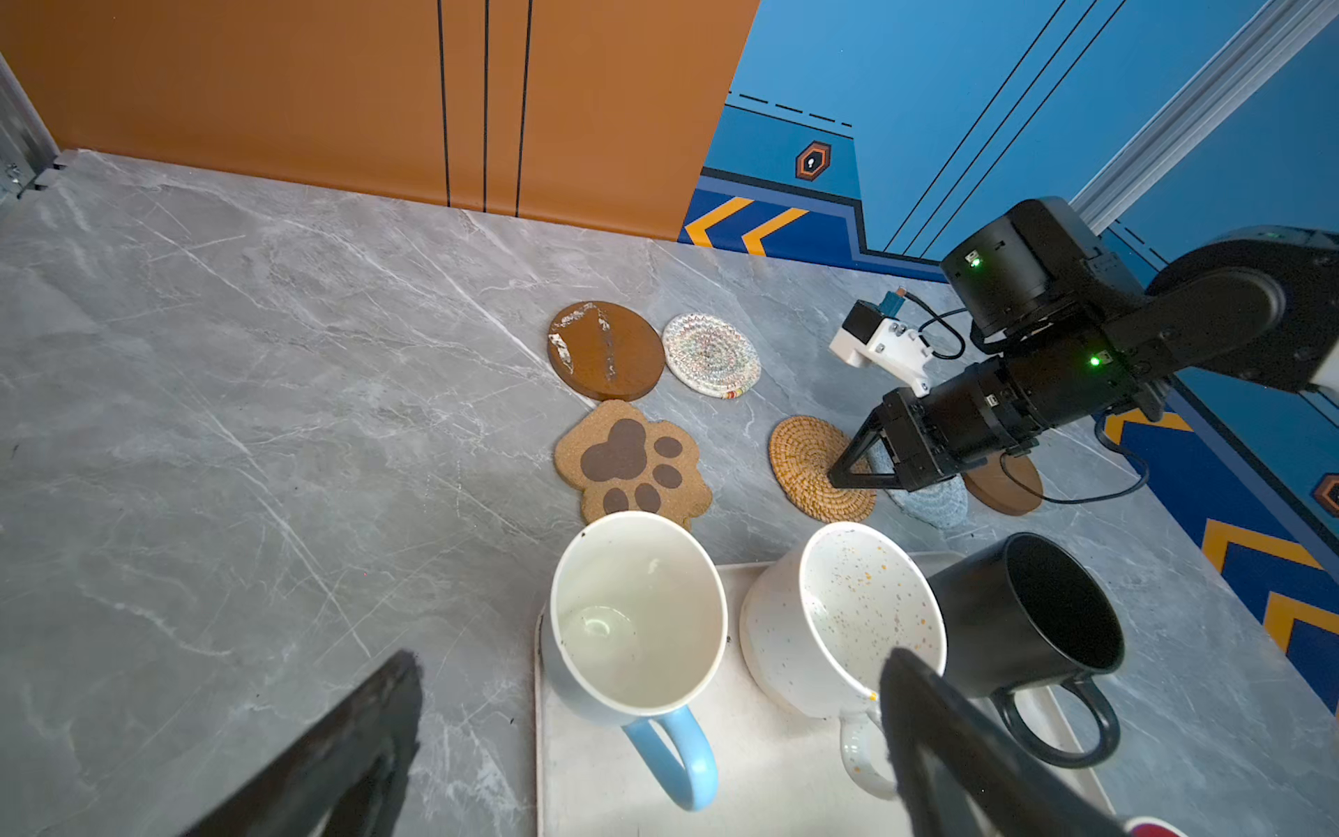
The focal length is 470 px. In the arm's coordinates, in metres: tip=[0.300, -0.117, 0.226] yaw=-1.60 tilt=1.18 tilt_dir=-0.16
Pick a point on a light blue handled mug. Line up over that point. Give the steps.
Light blue handled mug: pixel (634, 614)
Spot straight below the gripper: (530, 773)
Error right in the image ≈ 0.050 m
Error up in the image ≈ 0.075 m
Image right, in the arm's axes = (cos(yaw), sin(yaw)) = (cos(-1.60), sin(-1.60)) = (-0.029, -1.000)
Image up, in the arm's axes = (-sin(yaw), cos(yaw)) = (1.000, -0.029)
Move = error right × image right + error up × image up = 0.050 × (-0.029, -1.000) + 0.075 × (1.000, -0.029) = (0.074, -0.052) m
Goal = tip + move = (0.300, -0.117) + (0.074, -0.052) = (0.374, -0.169) m
Length of the move = √(0.074² + (-0.052)²) = 0.090 m
Lined up before the move (within 0.02 m)? 0.090 ≥ 0.02, so no
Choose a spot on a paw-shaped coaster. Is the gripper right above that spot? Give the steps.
Paw-shaped coaster: pixel (625, 457)
Spot straight below the gripper: (530, 773)
Error right in the image ≈ 0.042 m
Error up in the image ≈ 0.190 m
Image right, in the arm's axes = (cos(yaw), sin(yaw)) = (cos(-1.60), sin(-1.60)) = (-0.029, -1.000)
Image up, in the arm's axes = (-sin(yaw), cos(yaw)) = (1.000, -0.029)
Move = error right × image right + error up × image up = 0.042 × (-0.029, -1.000) + 0.190 × (1.000, -0.029) = (0.189, -0.048) m
Goal = tip + move = (0.300, -0.117) + (0.189, -0.048) = (0.489, -0.165) m
Length of the move = √(0.189² + (-0.048)²) = 0.195 m
Lined up (within 0.02 m)? 0.195 ≥ 0.02, so no
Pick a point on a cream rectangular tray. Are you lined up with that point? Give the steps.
Cream rectangular tray: pixel (788, 792)
Spot straight below the gripper: (530, 773)
Error right in the image ≈ 0.152 m
Error up in the image ≈ -0.008 m
Image right, in the arm's axes = (cos(yaw), sin(yaw)) = (cos(-1.60), sin(-1.60)) = (-0.029, -1.000)
Image up, in the arm's axes = (-sin(yaw), cos(yaw)) = (1.000, -0.029)
Move = error right × image right + error up × image up = 0.152 × (-0.029, -1.000) + (-0.008) × (1.000, -0.029) = (-0.012, -0.152) m
Goal = tip + move = (0.300, -0.117) + (-0.012, -0.152) = (0.288, -0.269) m
Length of the move = √((-0.012)² + (-0.152)²) = 0.152 m
Lined up (within 0.02 m)? 0.152 ≥ 0.02, so no
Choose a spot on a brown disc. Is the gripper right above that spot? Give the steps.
Brown disc: pixel (607, 353)
Spot straight below the gripper: (530, 773)
Error right in the image ≈ 0.021 m
Error up in the image ≈ 0.289 m
Image right, in the arm's axes = (cos(yaw), sin(yaw)) = (cos(-1.60), sin(-1.60)) = (-0.029, -1.000)
Image up, in the arm's axes = (-sin(yaw), cos(yaw)) = (1.000, -0.029)
Move = error right × image right + error up × image up = 0.021 × (-0.029, -1.000) + 0.289 × (1.000, -0.029) = (0.288, -0.029) m
Goal = tip + move = (0.300, -0.117) + (0.288, -0.029) = (0.588, -0.146) m
Length of the move = √(0.288² + (-0.029)²) = 0.289 m
Lined up (within 0.02 m)? 0.289 ≥ 0.02, so no
